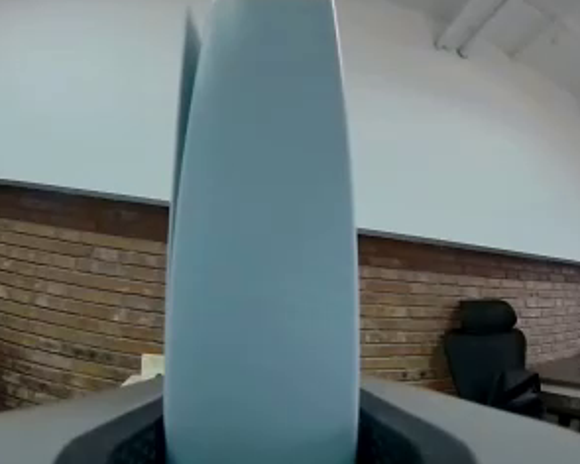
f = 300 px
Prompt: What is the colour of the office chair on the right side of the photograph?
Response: The office chair is black.

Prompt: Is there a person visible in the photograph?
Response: No, there is not.

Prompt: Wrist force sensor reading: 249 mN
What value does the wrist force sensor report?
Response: 249 mN

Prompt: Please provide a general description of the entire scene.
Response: A tall, pale blue, flat-sided object stands upright close to the camera, between the dark parts at the lower edge of the view. Behind it is a pale surface, and beyond that a wall with brick below and a plain white area above. A black office chair stands towards the right.

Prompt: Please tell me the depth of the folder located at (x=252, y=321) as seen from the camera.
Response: approx. 7.6 cm

